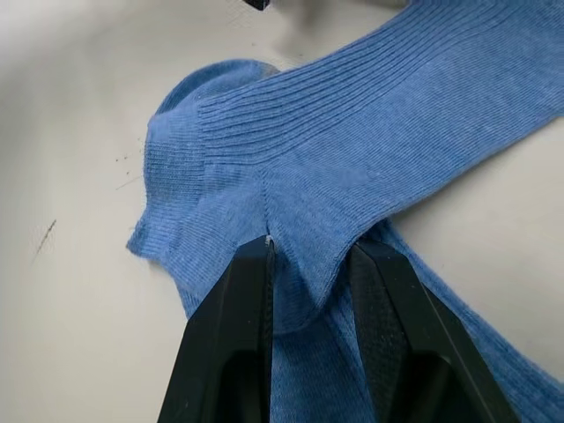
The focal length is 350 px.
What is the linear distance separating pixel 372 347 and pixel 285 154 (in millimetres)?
72

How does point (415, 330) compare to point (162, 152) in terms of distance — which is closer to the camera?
point (415, 330)

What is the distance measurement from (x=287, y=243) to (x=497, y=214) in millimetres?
64

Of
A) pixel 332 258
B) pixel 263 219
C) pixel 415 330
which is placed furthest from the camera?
pixel 263 219

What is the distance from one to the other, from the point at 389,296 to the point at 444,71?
0.096 meters

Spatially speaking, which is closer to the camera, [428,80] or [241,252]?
[241,252]

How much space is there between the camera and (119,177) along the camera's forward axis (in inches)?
6.12

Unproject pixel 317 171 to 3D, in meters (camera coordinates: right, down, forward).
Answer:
(0.012, -0.013, 0.115)

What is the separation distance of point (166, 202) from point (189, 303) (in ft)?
0.134

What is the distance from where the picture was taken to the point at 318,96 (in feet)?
0.424

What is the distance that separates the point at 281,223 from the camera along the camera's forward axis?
10.7cm

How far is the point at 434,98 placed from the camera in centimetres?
11.8

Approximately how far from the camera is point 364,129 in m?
0.120

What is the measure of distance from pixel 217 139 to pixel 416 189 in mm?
72

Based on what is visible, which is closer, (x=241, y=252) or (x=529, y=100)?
(x=241, y=252)

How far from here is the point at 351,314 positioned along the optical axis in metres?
0.092

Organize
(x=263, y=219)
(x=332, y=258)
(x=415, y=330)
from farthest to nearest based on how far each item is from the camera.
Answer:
(x=263, y=219)
(x=332, y=258)
(x=415, y=330)

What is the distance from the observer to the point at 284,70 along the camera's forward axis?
15.9cm

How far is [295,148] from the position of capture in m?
0.123

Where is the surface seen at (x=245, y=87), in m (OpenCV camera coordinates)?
(-0.014, -0.047, 0.132)

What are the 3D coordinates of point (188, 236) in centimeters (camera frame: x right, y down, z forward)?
(-3.2, 0.9, 11.8)

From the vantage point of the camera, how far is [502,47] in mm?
123

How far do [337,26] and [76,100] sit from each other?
0.490 ft
